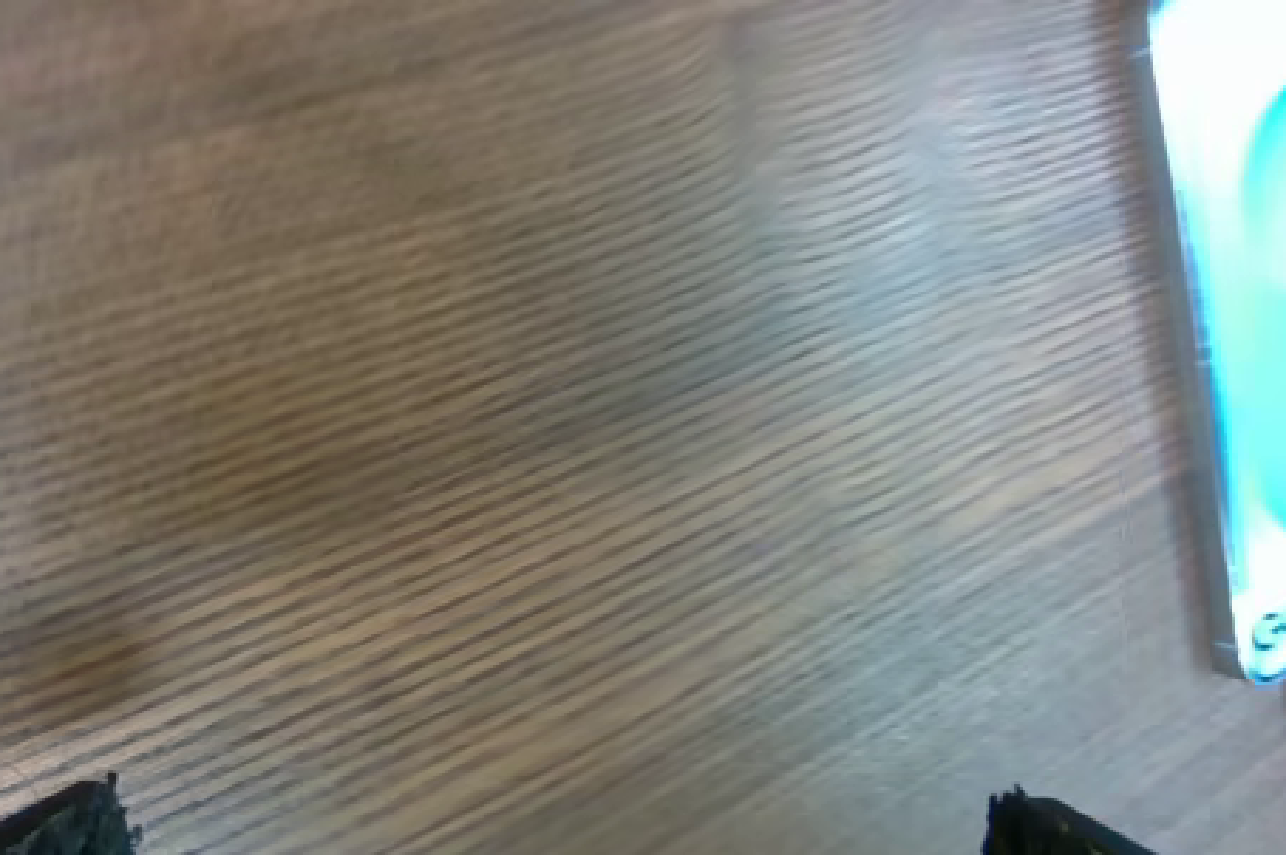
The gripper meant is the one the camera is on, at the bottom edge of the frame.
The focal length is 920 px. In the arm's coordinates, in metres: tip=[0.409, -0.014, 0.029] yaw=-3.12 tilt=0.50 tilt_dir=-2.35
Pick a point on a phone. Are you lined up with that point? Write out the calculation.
Phone: pixel (1276, 80)
Going straight down, the gripper lands at: (470, 716)
Error right in the image ≈ 0.153 m
Error up in the image ≈ 0.106 m
Image right, in the arm's axes = (cos(yaw), sin(yaw)) = (cos(-3.12), sin(-3.12)) = (-1.000, -0.022)
Image up, in the arm's axes = (-sin(yaw), cos(yaw)) = (0.022, -1.000)
Move = error right * image right + error up * image up = 0.153 * (-1.000, -0.022) + 0.106 * (0.022, -1.000) = (-0.151, -0.109) m
New position = tip + move = (0.409, -0.014) + (-0.151, -0.109) = (0.258, -0.123) m
Length of the move = sqrt((-0.151)^2 + (-0.109)^2) = 0.186 m
Lined up (within 0.02 m)? 0.186 >= 0.02, so no
